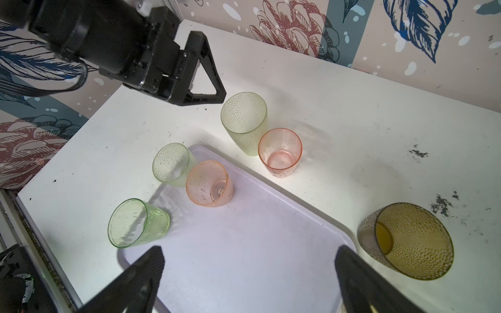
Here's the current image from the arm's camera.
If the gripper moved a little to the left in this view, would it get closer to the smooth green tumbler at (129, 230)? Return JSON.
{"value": "yes"}
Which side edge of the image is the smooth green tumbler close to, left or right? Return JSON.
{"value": "left"}
